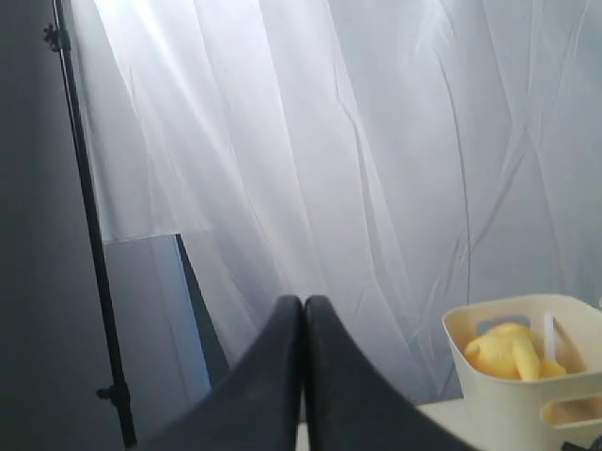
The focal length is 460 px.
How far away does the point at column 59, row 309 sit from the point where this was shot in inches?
39.4
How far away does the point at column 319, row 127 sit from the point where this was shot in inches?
32.6
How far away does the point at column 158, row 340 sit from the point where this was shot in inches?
41.0
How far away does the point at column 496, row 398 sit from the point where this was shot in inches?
18.7
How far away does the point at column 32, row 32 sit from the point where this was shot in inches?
35.1
